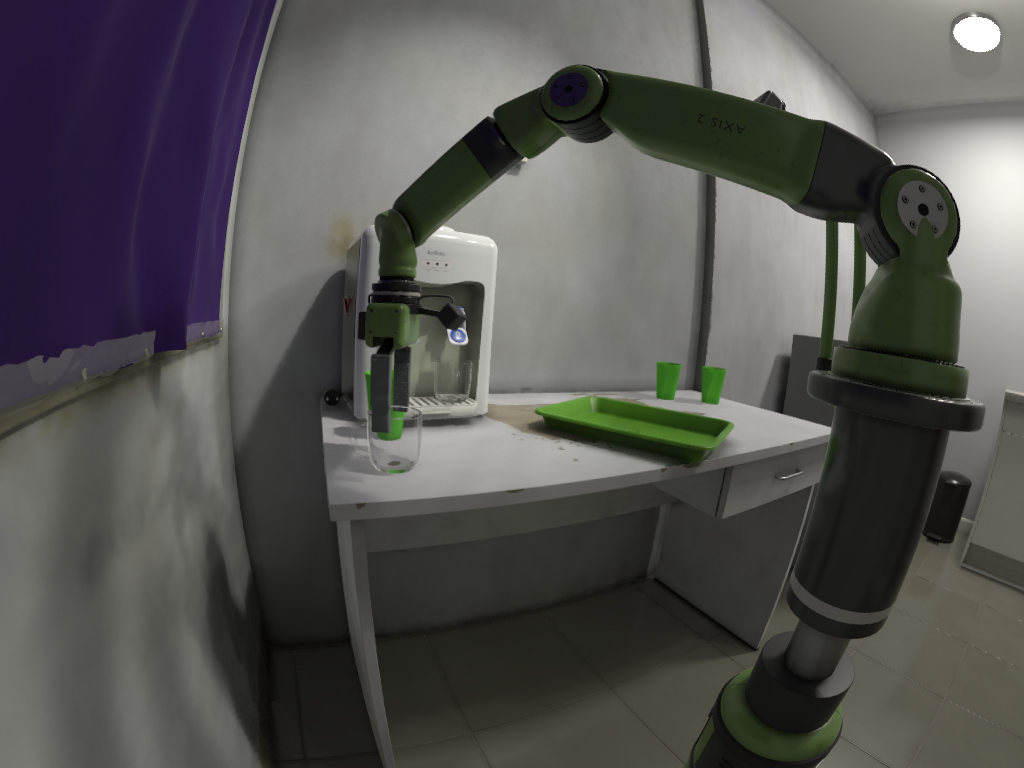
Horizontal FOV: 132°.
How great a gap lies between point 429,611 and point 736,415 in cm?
104.9

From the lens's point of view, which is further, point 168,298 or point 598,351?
point 598,351

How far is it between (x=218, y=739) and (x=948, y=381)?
90.8cm

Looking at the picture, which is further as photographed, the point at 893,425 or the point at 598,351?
the point at 598,351

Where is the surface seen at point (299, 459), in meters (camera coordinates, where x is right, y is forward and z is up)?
(-0.515, 0.978, -0.183)

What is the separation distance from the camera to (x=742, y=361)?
153.1 cm

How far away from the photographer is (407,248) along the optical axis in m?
0.513

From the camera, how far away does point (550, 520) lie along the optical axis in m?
1.235

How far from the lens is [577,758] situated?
2.492 feet

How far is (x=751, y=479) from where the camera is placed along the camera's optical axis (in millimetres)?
806

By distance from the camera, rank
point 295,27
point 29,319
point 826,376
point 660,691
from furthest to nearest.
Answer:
point 660,691
point 295,27
point 826,376
point 29,319

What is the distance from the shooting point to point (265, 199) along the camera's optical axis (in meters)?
0.840

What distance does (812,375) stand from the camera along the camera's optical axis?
11.97 inches

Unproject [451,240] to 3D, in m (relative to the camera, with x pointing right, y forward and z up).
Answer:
(-0.111, 0.780, 0.264)

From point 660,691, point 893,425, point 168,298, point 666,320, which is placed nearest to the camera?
point 893,425

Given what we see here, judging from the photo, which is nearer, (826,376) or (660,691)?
(826,376)

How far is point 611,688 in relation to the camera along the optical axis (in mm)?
997

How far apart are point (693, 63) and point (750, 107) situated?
4.834ft

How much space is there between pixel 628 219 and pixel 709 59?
83.6 centimetres

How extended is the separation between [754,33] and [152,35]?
221.9 cm

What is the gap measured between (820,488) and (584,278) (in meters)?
0.995

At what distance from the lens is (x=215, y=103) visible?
40.1 centimetres

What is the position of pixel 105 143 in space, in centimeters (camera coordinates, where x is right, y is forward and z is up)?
(-32.1, 20.6, 19.0)
